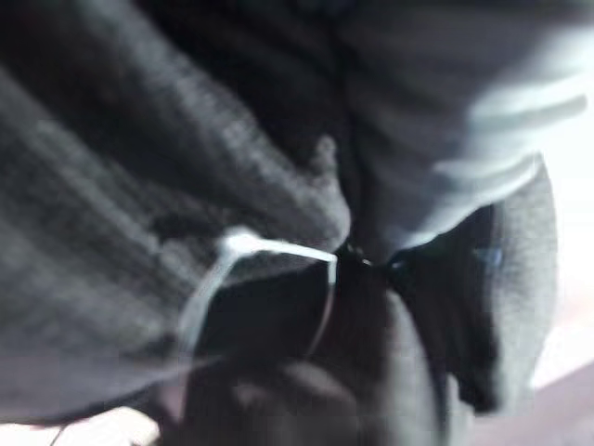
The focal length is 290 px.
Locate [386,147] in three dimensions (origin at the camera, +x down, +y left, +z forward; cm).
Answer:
(-2.2, -1.9, 6.9)

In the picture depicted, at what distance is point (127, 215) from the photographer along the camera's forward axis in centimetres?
7.3

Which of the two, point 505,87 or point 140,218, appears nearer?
point 505,87

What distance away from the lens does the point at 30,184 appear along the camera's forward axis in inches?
2.47

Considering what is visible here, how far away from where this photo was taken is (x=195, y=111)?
0.070 meters

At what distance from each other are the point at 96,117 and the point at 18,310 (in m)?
0.048

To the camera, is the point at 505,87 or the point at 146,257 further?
the point at 146,257

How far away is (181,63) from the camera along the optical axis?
68 millimetres

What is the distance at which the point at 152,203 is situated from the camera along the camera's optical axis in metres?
0.077

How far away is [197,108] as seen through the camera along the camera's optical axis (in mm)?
70

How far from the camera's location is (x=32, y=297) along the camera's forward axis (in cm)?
6.6

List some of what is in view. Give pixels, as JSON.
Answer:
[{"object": "cloth", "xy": [185, 168]}]

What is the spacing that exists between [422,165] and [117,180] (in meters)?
0.074

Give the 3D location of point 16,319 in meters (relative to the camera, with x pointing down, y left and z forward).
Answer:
(0.018, 0.065, 0.065)

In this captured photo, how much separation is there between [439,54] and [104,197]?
2.98 inches

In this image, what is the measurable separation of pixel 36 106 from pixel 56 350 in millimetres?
58

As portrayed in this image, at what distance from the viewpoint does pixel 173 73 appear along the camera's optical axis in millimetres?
68

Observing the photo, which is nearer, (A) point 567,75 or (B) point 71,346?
(A) point 567,75
